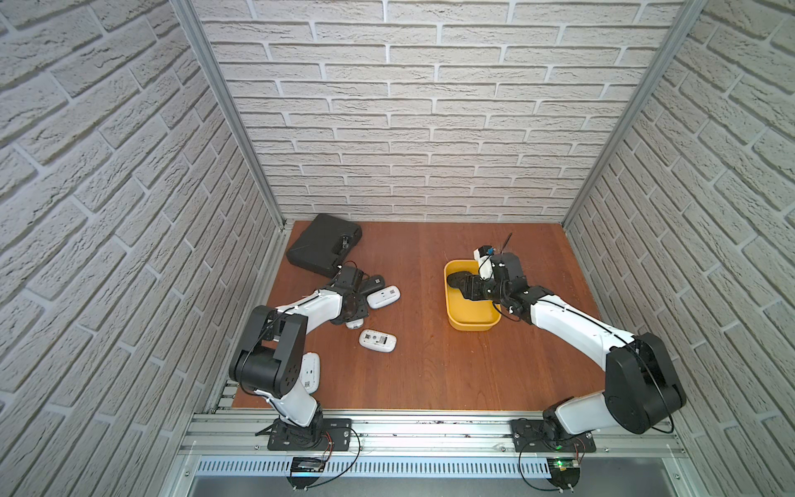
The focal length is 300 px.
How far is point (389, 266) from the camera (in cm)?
108.6
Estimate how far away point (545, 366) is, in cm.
87.3
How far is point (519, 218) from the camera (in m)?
1.261
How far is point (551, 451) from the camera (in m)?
0.736
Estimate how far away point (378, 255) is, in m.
1.125
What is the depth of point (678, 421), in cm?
75.7
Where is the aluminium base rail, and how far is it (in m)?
(429, 445), 0.765 m
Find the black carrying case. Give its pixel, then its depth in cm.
(321, 248), 107.0 cm
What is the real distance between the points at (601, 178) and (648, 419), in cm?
86.6
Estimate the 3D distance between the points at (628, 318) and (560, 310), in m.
0.520
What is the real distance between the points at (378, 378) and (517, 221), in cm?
84.4
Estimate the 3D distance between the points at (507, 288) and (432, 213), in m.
0.617
